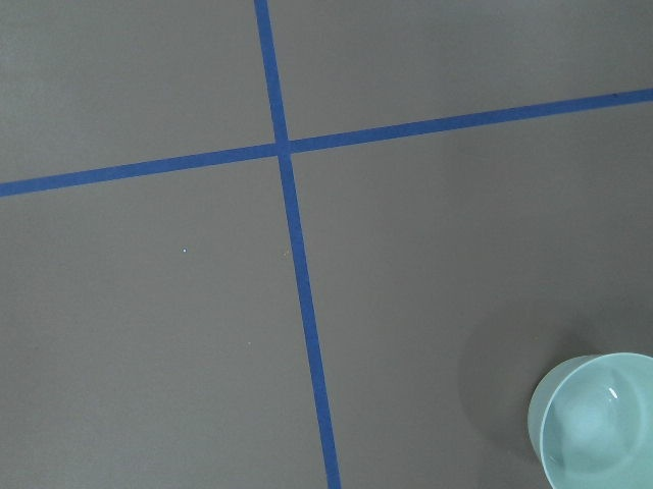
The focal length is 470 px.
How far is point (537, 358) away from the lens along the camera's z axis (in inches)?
14.73

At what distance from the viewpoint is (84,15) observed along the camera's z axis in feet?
1.175

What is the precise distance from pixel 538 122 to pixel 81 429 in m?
0.425

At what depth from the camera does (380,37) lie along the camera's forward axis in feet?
1.207

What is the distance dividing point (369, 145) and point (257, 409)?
0.726ft

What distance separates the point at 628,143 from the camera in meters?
0.376

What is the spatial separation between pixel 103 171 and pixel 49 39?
10.9 centimetres

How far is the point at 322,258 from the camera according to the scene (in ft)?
1.200

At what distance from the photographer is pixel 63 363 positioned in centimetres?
35.7

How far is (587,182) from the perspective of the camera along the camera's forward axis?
0.375 metres

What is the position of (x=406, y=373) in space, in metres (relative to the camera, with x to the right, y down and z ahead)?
(0.062, 0.099, 0.369)

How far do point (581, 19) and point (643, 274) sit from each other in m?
0.209

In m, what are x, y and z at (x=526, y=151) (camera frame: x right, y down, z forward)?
(0.158, -0.075, 0.373)

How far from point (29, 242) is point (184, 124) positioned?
0.481 feet

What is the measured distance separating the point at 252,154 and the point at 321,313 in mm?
134

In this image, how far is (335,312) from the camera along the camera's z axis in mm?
366

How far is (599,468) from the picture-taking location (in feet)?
1.220

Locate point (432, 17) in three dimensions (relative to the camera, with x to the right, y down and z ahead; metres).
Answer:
(0.083, -0.179, 0.370)
